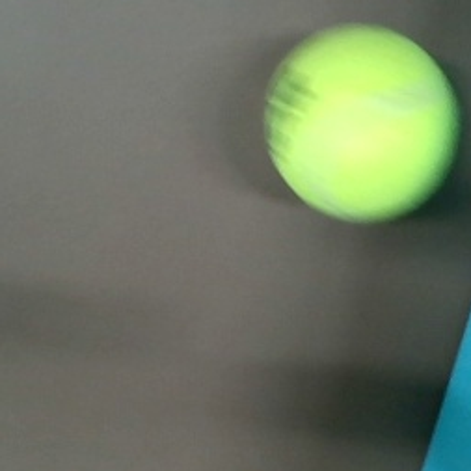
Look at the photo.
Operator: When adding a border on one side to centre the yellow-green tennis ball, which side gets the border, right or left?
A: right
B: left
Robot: A
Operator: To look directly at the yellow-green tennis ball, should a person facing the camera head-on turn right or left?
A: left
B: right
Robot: A
